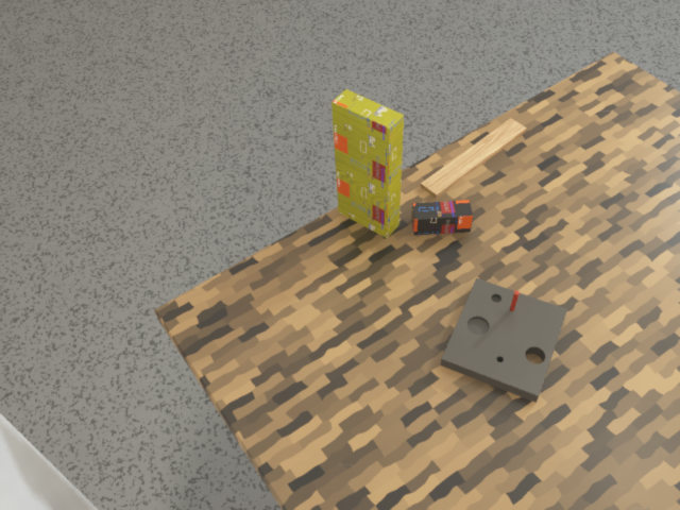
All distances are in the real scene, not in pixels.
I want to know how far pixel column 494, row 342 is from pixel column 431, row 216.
182 millimeters.
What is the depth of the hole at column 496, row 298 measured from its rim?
6 millimeters.
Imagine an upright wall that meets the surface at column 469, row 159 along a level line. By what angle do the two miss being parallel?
90°.
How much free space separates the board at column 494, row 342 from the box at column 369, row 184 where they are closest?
127 millimeters.
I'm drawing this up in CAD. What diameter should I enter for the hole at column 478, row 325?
25 millimeters.
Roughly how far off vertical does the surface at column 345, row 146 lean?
0°.
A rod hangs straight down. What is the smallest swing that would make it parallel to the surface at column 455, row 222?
1°.
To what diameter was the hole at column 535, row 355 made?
22 millimeters.
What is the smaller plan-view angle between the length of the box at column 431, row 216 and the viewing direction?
90°.
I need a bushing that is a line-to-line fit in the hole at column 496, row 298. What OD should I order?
12 millimeters.
